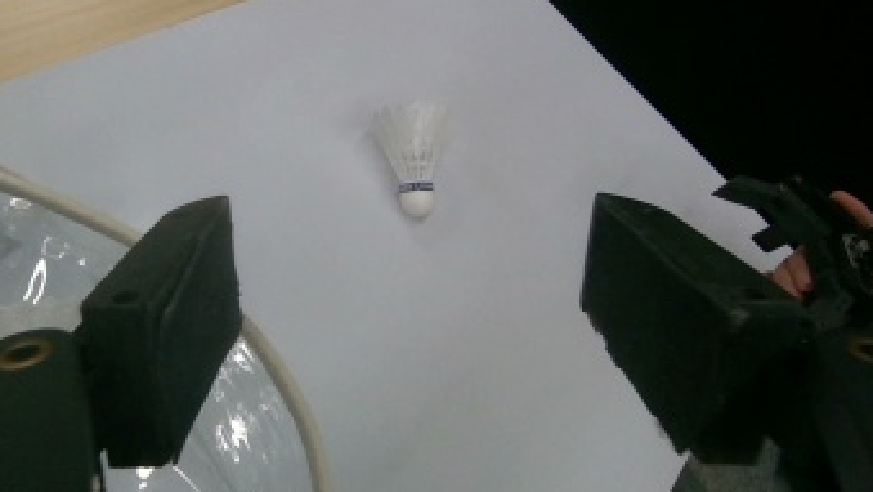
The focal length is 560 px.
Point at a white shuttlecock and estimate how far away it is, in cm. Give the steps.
Position in the image: (410, 124)
Opposite edges: (410, 104), (410, 215)
Span in the image = 215 − 104 = 111 px
True span ≈ 8.1 cm
Depth = focal length × true span / span in the image = 560 × 8.1 / 111 = 40.9 cm
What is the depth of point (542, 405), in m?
0.395
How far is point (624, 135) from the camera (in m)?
0.562
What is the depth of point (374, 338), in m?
0.373
